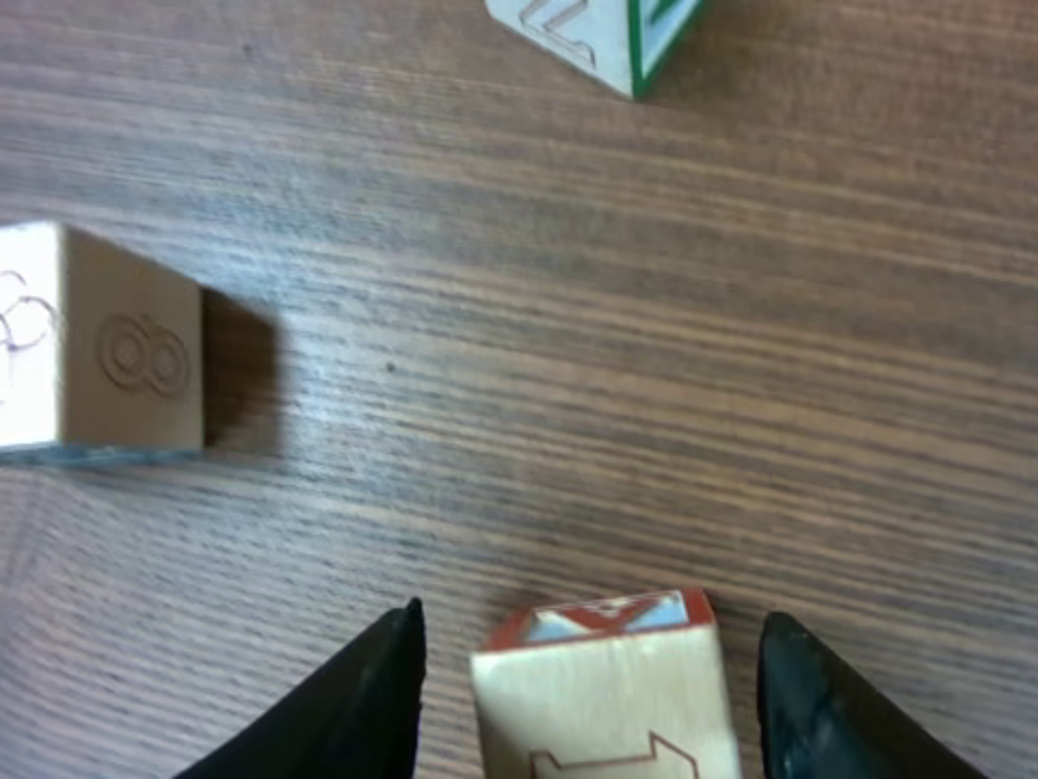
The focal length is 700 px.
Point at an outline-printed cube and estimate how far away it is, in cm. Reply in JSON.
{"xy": [48, 345], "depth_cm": 9.2}
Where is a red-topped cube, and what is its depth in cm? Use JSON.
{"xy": [600, 691], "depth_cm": 8.0}
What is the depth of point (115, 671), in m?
0.12
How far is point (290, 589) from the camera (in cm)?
11.6
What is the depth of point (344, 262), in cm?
12.3
